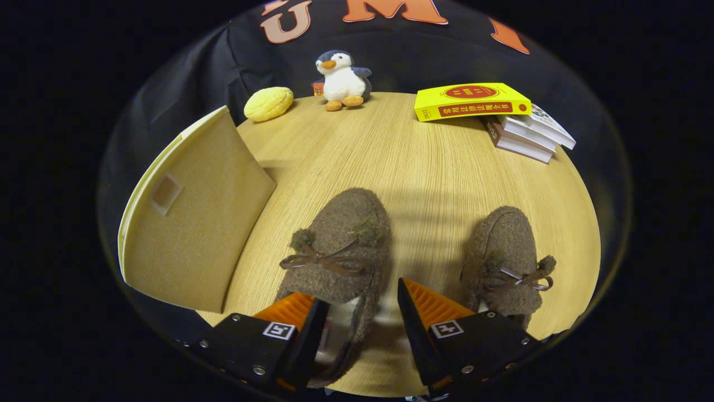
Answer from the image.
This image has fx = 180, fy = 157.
- the yellow book at pixel x=472, y=101 camera range: 25.0 cm
- the penguin plush at pixel x=341, y=79 camera range: 35.5 cm
- camera range to the yellow bun-shaped toy at pixel x=269, y=103: 40.8 cm
- estimated 3D distance, the spot at pixel x=485, y=142 to the wooden table at pixel x=424, y=185: 19.2 cm
- estimated 3D distance, the penguin plush at pixel x=341, y=79 to the spot at pixel x=274, y=142: 25.6 cm
